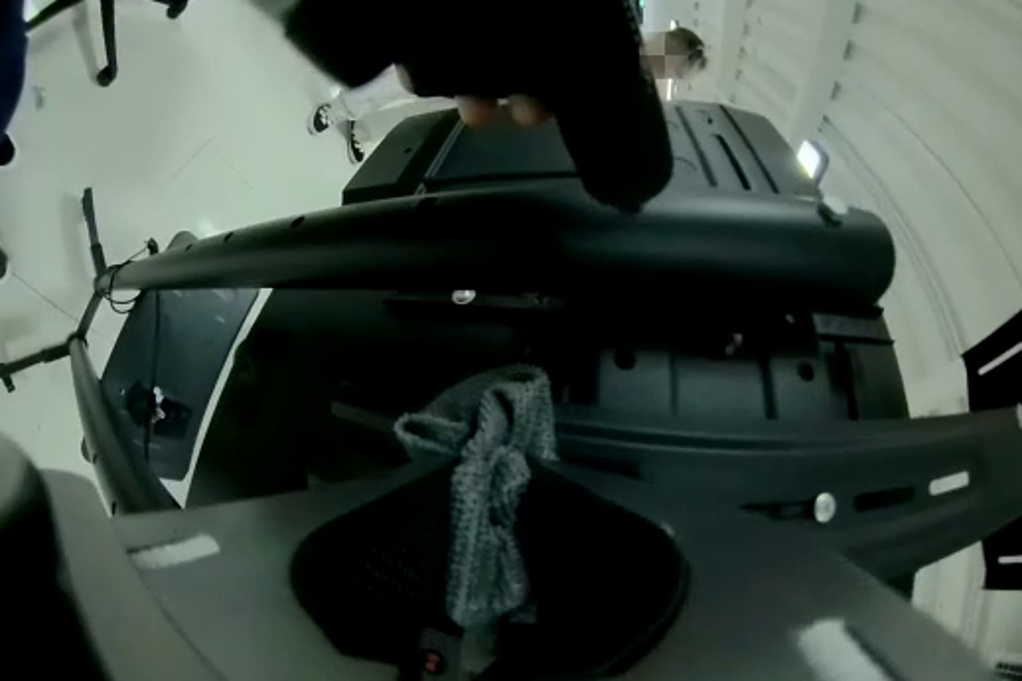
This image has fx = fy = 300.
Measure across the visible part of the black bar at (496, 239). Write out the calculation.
Real size: about 4.4 cm
Edges: (495, 291), (498, 190)
Size in pixels = sqrt((498 - 495)^2 + (291 - 190)^2) = 101 px
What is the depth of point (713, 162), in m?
0.312
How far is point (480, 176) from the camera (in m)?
0.372
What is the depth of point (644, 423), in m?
0.105
